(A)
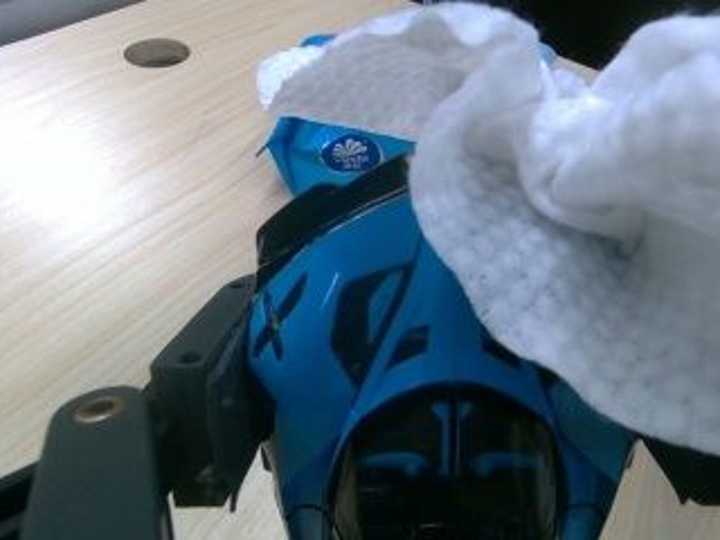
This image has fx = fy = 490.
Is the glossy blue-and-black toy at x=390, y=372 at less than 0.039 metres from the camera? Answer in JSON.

{"result": false}

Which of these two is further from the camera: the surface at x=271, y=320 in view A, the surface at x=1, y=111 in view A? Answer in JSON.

{"result": "surface at x=1, y=111 in view A"}

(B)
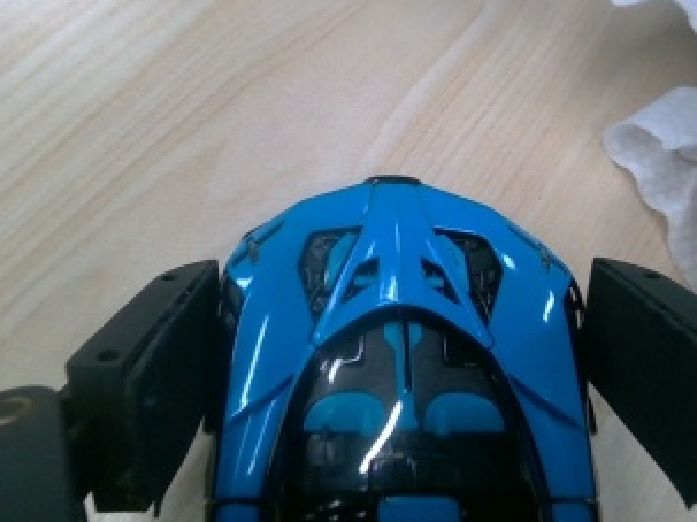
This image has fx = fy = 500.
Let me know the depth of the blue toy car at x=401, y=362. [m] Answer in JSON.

{"result_m": 0.077}

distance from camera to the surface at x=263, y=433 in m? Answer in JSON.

{"result_m": 0.075}

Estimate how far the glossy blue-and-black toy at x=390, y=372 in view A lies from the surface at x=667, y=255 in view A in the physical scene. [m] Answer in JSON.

{"result_m": 0.041}

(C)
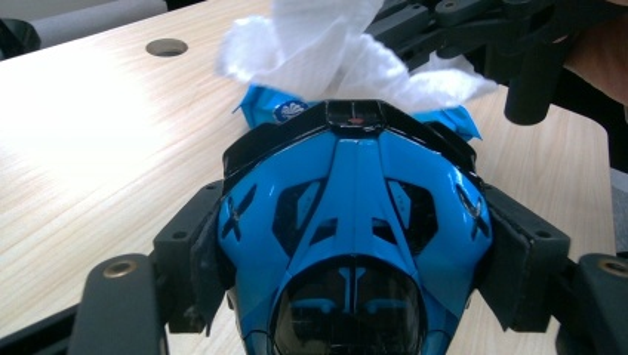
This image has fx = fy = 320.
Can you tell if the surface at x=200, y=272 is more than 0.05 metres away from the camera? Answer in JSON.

{"result": true}

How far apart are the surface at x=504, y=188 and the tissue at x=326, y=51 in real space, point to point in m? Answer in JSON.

{"result_m": 0.264}

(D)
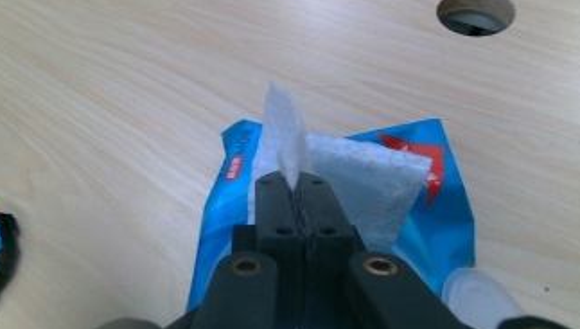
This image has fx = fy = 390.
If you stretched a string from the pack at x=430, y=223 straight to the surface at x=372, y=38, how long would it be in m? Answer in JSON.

{"result_m": 0.167}

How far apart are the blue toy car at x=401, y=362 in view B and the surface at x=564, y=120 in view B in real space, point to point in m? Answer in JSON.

{"result_m": 0.092}

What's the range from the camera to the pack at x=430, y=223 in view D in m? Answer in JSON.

{"result_m": 0.159}

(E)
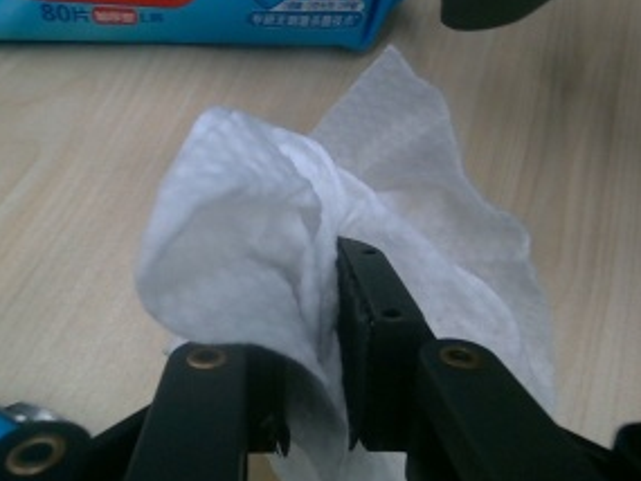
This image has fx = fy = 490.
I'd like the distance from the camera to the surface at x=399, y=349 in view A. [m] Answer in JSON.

{"result_m": 0.072}

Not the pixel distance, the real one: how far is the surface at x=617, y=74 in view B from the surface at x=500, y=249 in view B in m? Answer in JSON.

{"result_m": 0.087}

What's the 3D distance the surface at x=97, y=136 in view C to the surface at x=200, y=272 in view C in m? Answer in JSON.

{"result_m": 0.278}

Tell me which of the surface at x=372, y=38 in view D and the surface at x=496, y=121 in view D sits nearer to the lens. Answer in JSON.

{"result": "surface at x=496, y=121 in view D"}

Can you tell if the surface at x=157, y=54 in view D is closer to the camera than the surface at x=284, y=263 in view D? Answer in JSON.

{"result": false}

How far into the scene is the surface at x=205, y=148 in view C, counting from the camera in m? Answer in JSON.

{"result_m": 0.291}

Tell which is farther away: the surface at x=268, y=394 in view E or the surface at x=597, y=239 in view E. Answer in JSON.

{"result": "surface at x=597, y=239 in view E"}

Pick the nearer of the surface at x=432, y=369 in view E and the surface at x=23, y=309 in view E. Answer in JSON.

{"result": "surface at x=432, y=369 in view E"}

